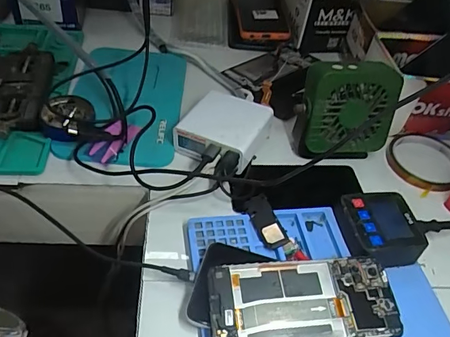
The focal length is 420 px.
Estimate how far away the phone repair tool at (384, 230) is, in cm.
41.8
